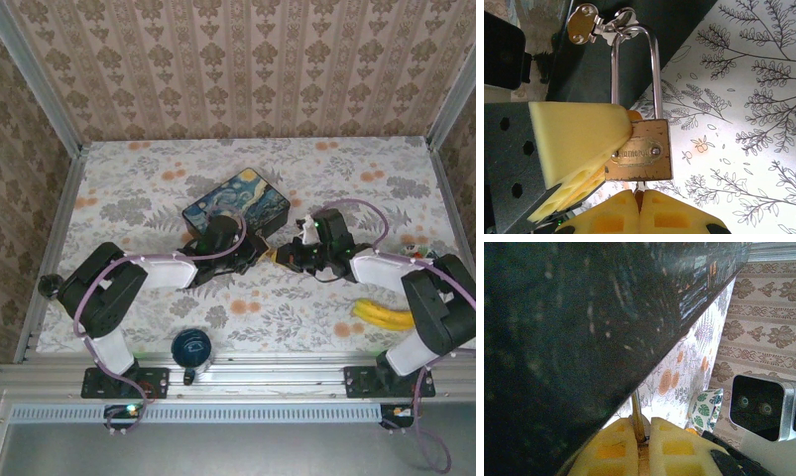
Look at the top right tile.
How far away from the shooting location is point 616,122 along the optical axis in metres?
0.084

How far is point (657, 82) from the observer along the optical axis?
0.314 feet

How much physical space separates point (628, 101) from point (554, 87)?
0.236ft

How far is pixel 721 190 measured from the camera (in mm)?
140

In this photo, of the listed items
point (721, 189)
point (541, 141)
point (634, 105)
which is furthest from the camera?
point (634, 105)

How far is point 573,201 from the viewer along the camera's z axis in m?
0.107

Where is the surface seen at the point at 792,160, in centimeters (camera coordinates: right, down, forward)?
(7.6, 2.2, 10.5)

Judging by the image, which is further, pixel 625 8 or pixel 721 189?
pixel 721 189

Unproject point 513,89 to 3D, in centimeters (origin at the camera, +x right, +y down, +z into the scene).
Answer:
(-8.4, -1.8, 13.9)

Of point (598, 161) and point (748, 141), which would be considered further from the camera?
point (748, 141)

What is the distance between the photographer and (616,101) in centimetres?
9.5

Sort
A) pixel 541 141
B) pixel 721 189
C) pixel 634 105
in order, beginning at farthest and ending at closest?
pixel 634 105, pixel 721 189, pixel 541 141

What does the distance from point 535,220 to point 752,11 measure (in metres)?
0.146

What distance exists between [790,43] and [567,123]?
10.8cm

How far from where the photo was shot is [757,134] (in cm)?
11.7

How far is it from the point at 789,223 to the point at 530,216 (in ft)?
0.411

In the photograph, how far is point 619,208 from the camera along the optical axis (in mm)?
73

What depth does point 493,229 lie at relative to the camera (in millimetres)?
88

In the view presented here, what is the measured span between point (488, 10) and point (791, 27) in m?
0.719

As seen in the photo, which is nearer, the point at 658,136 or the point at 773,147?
the point at 658,136

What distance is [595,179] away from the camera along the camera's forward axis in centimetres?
9.6

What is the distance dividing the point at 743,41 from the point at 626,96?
104 millimetres

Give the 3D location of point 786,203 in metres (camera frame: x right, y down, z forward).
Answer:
(0.077, 0.045, 0.109)
